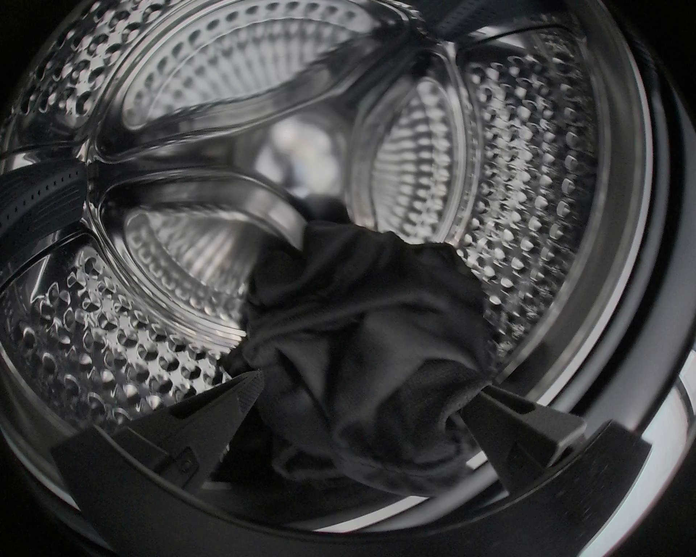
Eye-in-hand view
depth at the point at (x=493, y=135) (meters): 0.178
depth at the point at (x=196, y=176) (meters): 0.126
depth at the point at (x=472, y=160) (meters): 0.222
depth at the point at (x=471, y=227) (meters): 0.257
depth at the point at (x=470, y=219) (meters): 0.256
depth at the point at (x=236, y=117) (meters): 0.109
